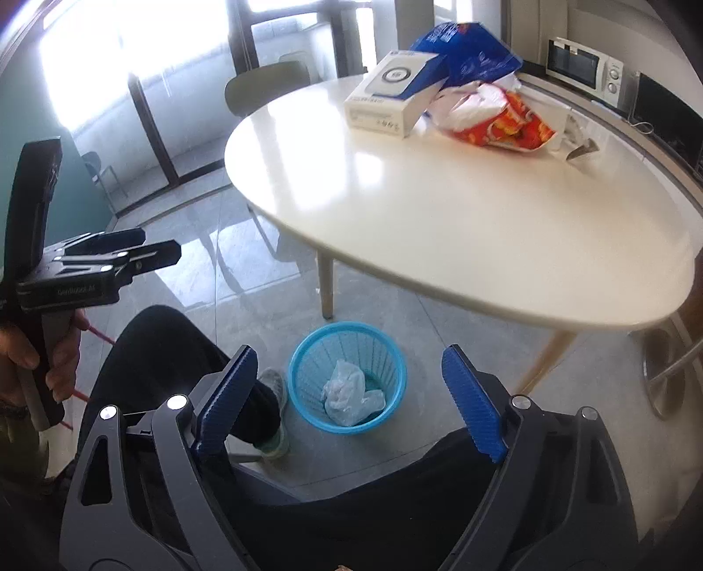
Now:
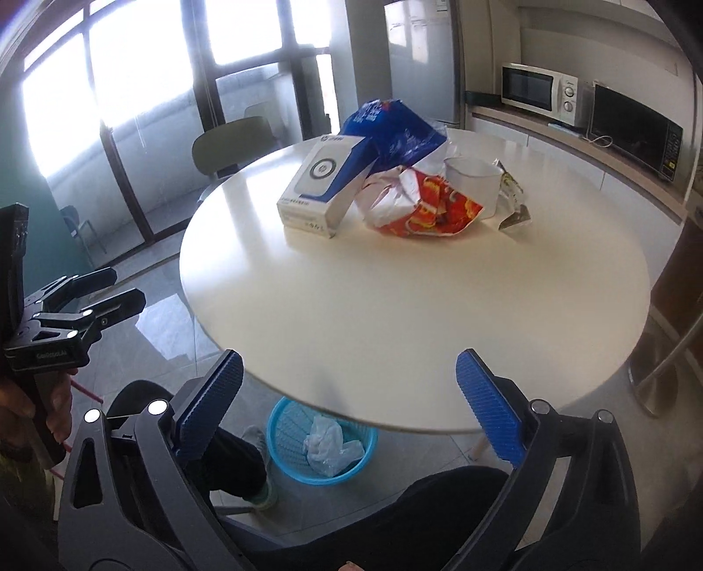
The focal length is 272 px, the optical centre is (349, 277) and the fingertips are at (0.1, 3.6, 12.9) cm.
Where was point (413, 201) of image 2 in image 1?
[499, 105]
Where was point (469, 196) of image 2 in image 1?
[543, 119]
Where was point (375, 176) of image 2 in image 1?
[449, 90]
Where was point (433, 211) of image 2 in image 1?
[517, 119]
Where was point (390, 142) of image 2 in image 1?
[462, 63]
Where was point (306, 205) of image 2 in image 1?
[380, 102]
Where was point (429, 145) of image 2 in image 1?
[506, 67]
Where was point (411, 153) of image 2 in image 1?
[485, 74]
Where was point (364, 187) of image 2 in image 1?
[437, 98]
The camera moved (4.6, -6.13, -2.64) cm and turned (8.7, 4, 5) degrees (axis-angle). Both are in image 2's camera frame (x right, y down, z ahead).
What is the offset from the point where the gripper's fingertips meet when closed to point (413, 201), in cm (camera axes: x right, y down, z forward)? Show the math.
Same point in image 1: (499, 105)
Lens distortion: too large to triangulate
Depth ≈ 22.1 cm
Right of the camera ≈ 5.4 cm
Down from the camera ≈ -6.5 cm
Offset = (right, down, depth) - fingertips = (5.4, -6.5, 22.1) - (0.1, 3.6, 12.9) = (5.3, -10.1, 9.2) cm
Would closing now pinch that exact spot? no
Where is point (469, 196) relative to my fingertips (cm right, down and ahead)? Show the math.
Same point in image 1: (543, 119)
Lens distortion: too large to triangulate
Depth ≈ 26.9 cm
Right of the camera ≈ 13.3 cm
Down from the camera ≈ -9.0 cm
Offset = (right, down, depth) - fingertips = (13.3, -9.0, 26.9) - (0.1, 3.6, 12.9) = (13.2, -12.6, 14.0) cm
Would closing now pinch that exact spot? no
